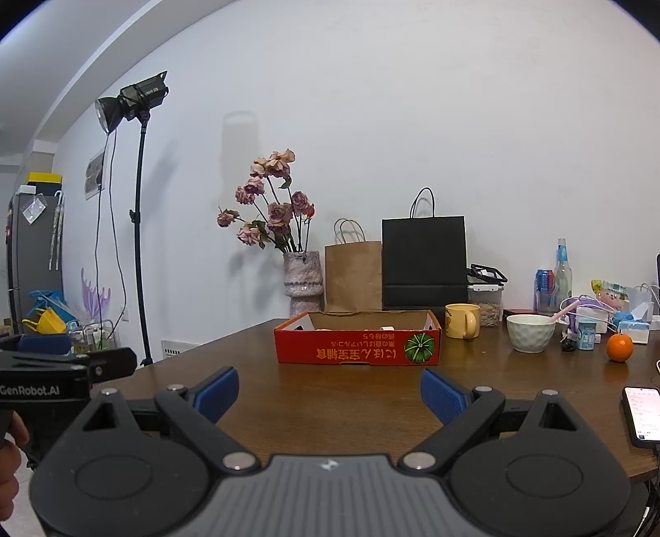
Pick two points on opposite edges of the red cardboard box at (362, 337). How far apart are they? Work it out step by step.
True size ~ 31.9 cm
Endpoints: (274, 337), (439, 337)
Apparent size = 439 - 274 = 165 px
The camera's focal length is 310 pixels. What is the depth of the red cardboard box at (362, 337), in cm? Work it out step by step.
Distance from the camera = focal length * true size / apparent size = 310 * 31.9 / 165 = 59.9 cm
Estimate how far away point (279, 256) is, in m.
1.15
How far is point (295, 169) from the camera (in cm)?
107.7
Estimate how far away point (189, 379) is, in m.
0.52
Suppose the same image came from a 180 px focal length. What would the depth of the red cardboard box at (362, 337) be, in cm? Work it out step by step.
Distance from the camera = focal length * true size / apparent size = 180 * 31.9 / 165 = 34.8 cm
